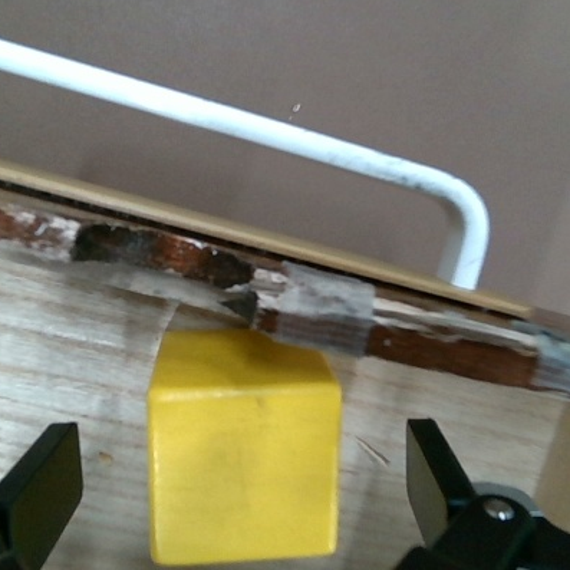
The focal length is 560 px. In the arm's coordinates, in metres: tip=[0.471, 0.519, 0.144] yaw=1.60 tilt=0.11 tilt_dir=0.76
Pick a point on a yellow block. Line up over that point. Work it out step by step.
Yellow block: pixel (243, 405)
Spot straight below the gripper: (244, 429)
Error right in the picture: about 0.000 m
Error up in the picture: about 0.028 m
Picture right, in the arm's axes = (cos(yaw), sin(yaw)) = (cos(1.60), sin(1.60)) = (-0.029, 1.000)
Picture up, in the arm's axes = (-sin(yaw), cos(yaw)) = (-1.000, -0.029)
Move = error right * picture right + error up * picture up = 0.000 * (-0.029, 1.000) + 0.028 * (-1.000, -0.029) = (-0.028, -0.001) m
New position = tip + move = (0.471, 0.519) + (-0.028, -0.001) = (0.443, 0.518) m
Distance to move = sqrt((-0.028)^2 + (-0.001)^2) = 0.028 m
Lined up to begin with (within 0.02 m)? 0.028 >= 0.02, so no
